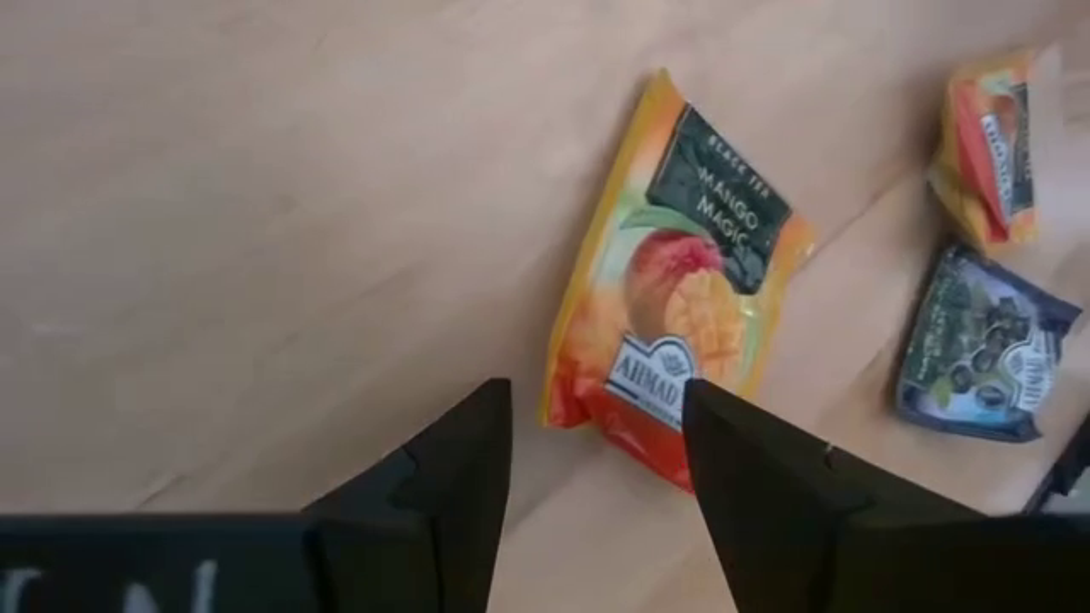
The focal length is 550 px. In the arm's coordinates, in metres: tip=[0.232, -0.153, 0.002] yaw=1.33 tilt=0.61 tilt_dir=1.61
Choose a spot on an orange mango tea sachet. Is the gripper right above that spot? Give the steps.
Orange mango tea sachet: at (673, 307)
Spot straight below the gripper: (600, 407)
Gap right in the image ≈ 0.020 m
Gap up in the image ≈ 0.018 m
Image right, in the arm's axes = (cos(yaw), sin(yaw)) = (cos(1.33), sin(1.33)) = (0.238, 0.971)
Image up, in the arm's axes = (-sin(yaw), cos(yaw)) = (-0.971, 0.238)
Move = gap right · image right + gap up · image up = 0.020 · (0.238, 0.971) + 0.018 · (-0.971, 0.238) = (-0.013, 0.024) m
Goal = tip + move = (0.232, -0.153) + (-0.013, 0.024) = (0.219, -0.129) m
Length of the move = √((-0.013)² + 0.024²) = 0.027 m
Lined up (within 0.02 m)? 0.027 ≥ 0.02, so no
